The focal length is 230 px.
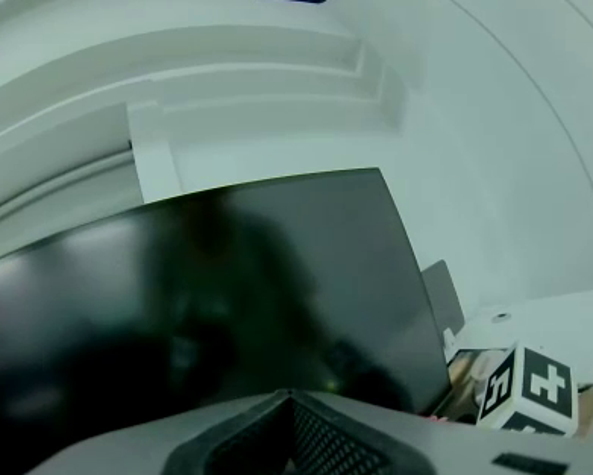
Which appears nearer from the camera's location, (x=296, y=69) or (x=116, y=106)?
(x=116, y=106)

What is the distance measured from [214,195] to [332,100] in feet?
2.716

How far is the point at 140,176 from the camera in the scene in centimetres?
47.9

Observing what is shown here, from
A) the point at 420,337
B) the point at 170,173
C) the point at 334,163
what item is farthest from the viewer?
the point at 334,163

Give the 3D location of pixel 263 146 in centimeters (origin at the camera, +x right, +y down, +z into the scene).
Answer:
(-9.5, -26.8, 65.7)

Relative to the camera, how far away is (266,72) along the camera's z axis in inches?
29.53

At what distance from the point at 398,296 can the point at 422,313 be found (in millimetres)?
52

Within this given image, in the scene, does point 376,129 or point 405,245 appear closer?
point 405,245

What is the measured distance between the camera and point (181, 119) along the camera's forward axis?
58.6cm

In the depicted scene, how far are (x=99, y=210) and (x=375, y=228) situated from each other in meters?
0.784

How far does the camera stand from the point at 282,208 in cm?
21.5

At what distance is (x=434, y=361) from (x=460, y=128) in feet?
2.506

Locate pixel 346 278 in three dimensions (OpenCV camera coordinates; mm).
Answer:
(51, 41, 228)

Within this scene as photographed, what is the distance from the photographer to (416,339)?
0.251m

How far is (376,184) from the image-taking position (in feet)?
0.924

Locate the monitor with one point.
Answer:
(179, 313)

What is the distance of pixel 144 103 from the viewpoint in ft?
1.800

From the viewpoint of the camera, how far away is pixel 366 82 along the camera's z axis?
0.871 meters
